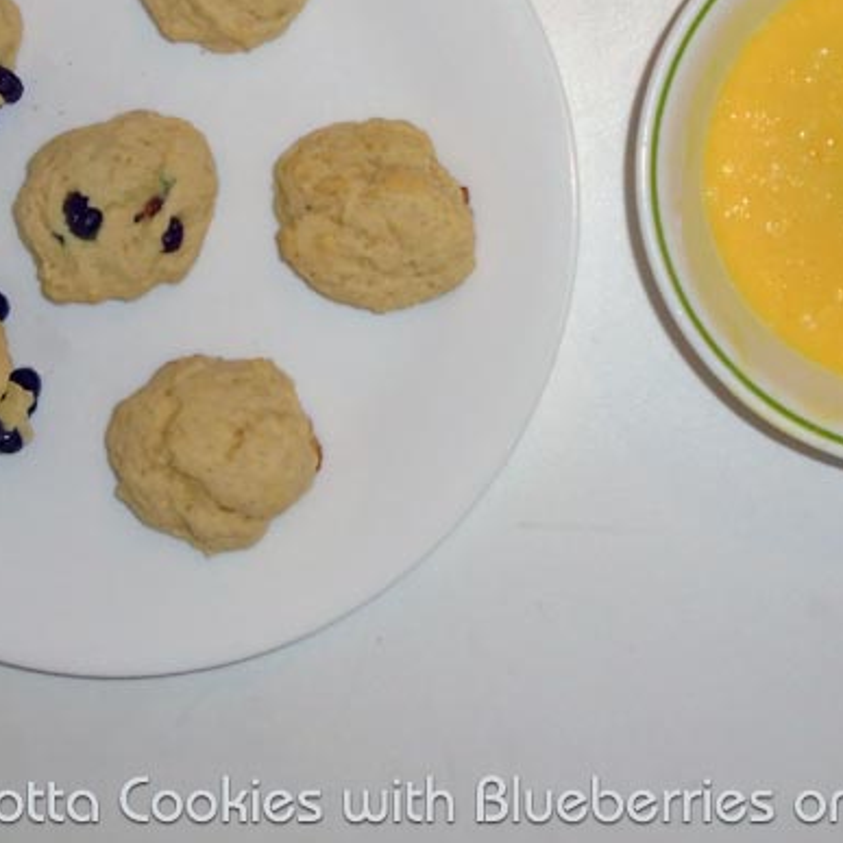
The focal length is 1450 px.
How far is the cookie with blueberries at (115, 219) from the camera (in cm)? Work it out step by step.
Opposite edges: (12, 204), (216, 204)
Physical size ≈ 5.8 cm
Apparent size = 216 - 12 = 204 px
Depth = focal length · physical size / apparent size = 1450 · 5.8 / 204 = 41.2 cm
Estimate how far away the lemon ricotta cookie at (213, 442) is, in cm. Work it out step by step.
Opposite edges: (105, 454), (323, 454)
Physical size ≈ 6.1 cm
Apparent size = 323 - 105 = 218 px
Depth = focal length · physical size / apparent size = 1450 · 6.1 / 218 = 40.6 cm
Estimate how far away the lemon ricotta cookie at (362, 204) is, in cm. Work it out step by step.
Opposite edges: (274, 215), (473, 215)
Physical size ≈ 5.6 cm
Apparent size = 473 - 274 = 199 px
Depth = focal length · physical size / apparent size = 1450 · 5.6 / 199 = 40.8 cm
